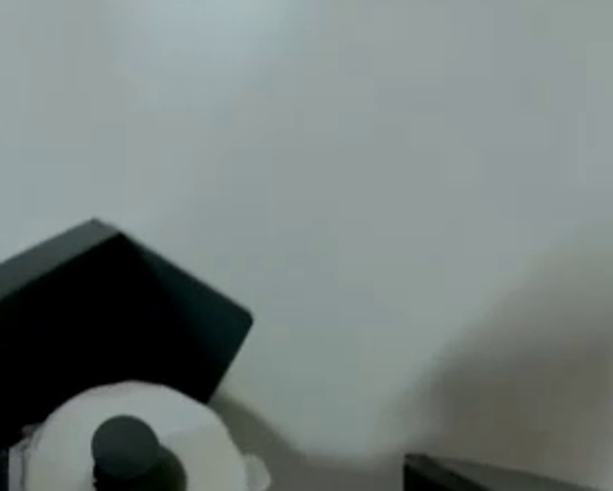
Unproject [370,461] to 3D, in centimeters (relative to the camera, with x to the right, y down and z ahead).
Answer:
(4.0, 11.2, 16.2)

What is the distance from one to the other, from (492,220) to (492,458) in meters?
0.114

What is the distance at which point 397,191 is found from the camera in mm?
117

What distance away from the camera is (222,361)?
0.162 meters

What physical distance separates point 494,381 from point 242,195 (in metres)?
0.126

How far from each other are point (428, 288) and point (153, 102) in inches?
5.17

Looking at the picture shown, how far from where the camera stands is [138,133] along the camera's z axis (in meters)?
0.135

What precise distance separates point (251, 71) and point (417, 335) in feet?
0.379

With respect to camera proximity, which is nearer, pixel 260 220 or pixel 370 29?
pixel 370 29

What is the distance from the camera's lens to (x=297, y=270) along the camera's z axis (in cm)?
13.8

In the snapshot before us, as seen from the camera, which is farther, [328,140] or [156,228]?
[156,228]

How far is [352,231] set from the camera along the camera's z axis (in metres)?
0.126

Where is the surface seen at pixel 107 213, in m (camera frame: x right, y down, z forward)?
(-0.105, -0.020, 0.157)

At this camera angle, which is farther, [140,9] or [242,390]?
[242,390]

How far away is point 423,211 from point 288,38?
72 mm

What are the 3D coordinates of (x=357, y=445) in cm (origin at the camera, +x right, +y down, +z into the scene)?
(3.1, 10.2, 16.0)

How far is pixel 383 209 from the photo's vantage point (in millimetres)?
120

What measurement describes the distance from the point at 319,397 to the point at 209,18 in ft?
0.556

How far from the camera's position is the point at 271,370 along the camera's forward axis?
0.524 ft

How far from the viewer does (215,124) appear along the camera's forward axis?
0.125m

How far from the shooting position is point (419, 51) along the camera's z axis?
0.324 ft
